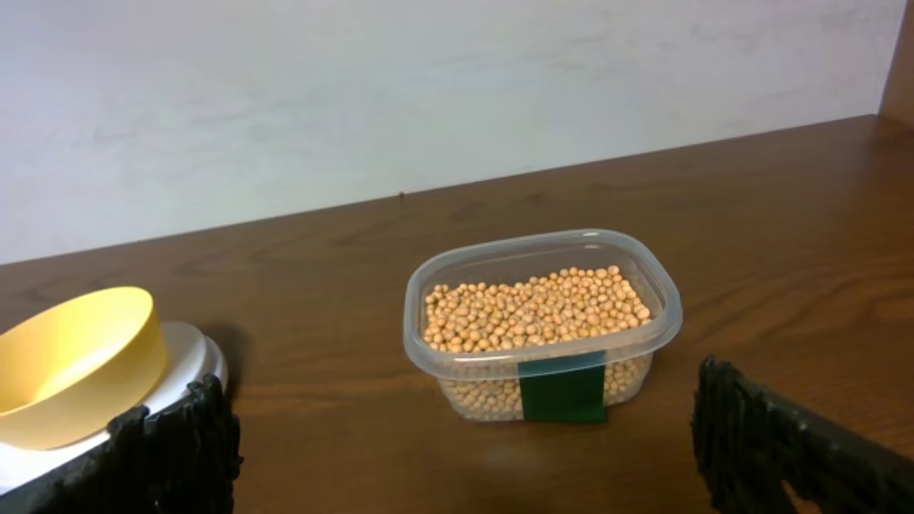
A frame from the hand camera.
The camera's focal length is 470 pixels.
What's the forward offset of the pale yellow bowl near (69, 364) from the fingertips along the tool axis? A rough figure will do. About 20 cm.
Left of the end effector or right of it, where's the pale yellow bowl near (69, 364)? Left, that's it.
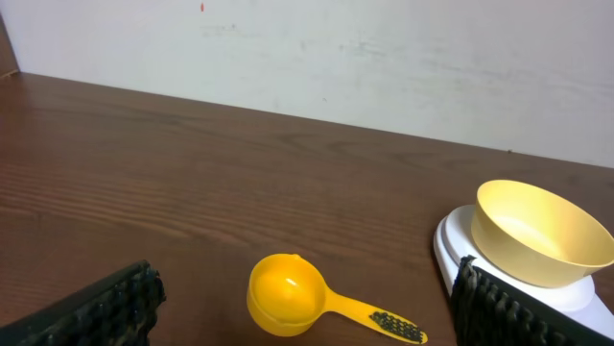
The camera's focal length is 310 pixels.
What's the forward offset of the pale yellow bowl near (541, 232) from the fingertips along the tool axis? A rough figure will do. About 20 cm.
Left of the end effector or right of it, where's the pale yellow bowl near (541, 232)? Right, that's it.
